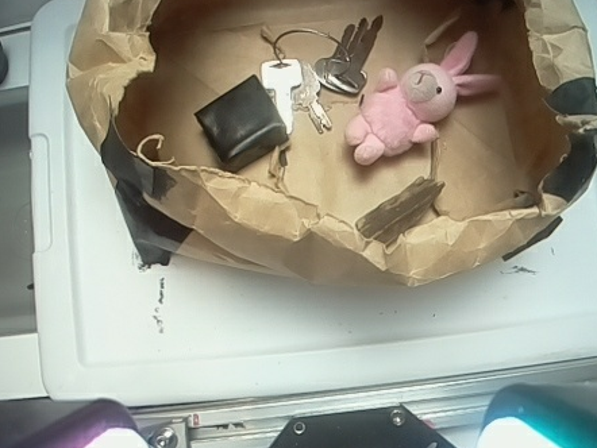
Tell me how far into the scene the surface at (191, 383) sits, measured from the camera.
11.3 inches
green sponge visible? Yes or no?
no
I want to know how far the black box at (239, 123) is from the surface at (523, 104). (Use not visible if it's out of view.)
7.5 inches
